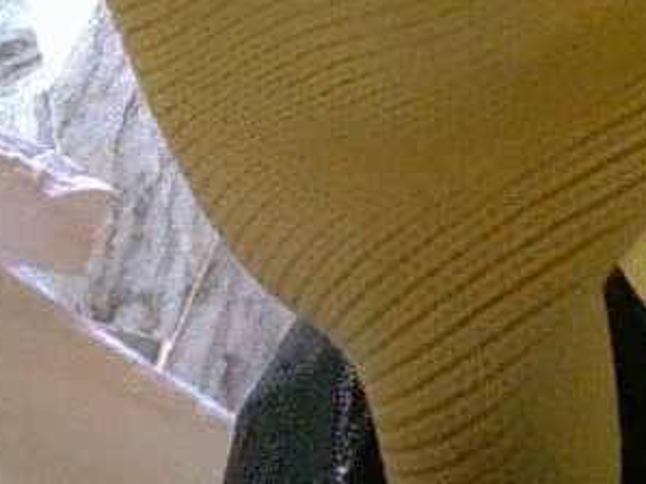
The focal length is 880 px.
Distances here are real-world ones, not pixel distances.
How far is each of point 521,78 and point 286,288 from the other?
2.2 centimetres

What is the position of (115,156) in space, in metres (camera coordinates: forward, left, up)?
(1.057, 0.248, 0.103)

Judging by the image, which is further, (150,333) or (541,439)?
(150,333)

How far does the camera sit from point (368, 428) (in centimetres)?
6.4

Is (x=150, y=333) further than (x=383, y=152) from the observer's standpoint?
Yes

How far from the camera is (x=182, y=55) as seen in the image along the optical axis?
2.35 inches

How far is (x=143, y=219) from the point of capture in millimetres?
1013

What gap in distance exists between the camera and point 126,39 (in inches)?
2.41

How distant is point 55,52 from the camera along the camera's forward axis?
45.09 inches

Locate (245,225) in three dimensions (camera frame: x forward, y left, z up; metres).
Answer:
(0.063, 0.006, 0.001)

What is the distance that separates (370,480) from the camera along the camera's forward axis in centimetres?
6.1

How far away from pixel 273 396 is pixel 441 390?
18 millimetres

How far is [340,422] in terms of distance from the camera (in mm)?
64

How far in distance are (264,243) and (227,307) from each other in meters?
0.890

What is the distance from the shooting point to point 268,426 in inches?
2.63

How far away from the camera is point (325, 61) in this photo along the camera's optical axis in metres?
0.057

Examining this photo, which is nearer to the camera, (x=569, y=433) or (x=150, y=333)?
(x=569, y=433)

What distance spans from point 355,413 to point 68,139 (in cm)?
107.8

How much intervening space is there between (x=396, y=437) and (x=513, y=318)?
0.011 metres

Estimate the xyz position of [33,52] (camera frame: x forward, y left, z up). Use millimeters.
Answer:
(1156, 381, 250)

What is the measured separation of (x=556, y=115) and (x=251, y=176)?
0.83 inches
